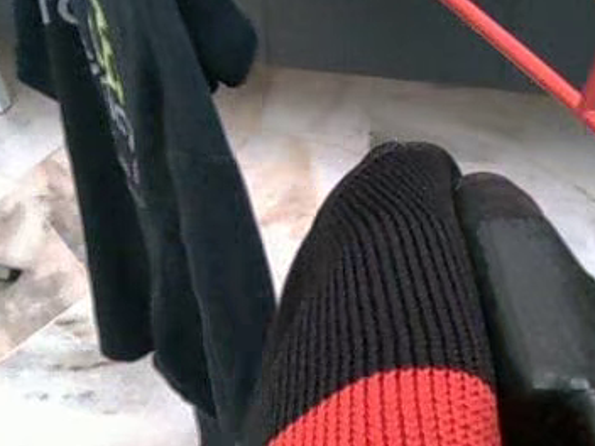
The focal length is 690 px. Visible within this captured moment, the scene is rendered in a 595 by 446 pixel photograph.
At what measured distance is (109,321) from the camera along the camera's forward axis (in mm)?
781

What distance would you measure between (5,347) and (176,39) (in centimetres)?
82.9

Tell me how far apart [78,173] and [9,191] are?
0.759m

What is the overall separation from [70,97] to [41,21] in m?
0.066

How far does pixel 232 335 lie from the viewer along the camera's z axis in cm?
34.7

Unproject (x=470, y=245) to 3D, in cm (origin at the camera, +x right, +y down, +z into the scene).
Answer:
(1.8, 0.2, 7.0)

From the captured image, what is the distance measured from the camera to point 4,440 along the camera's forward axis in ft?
2.952

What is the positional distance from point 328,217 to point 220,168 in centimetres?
23.7

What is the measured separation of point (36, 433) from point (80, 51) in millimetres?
582

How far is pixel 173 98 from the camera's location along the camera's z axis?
312 mm

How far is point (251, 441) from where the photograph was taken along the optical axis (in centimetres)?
7.3

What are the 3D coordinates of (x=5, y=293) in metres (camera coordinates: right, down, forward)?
(-0.445, 0.110, 1.095)

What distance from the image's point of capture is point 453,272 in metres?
0.066

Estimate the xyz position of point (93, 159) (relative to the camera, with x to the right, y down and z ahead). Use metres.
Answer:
(-0.168, -0.052, 0.595)

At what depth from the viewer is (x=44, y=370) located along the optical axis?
3.206 ft

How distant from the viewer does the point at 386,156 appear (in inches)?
3.45

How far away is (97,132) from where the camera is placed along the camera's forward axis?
0.573 metres
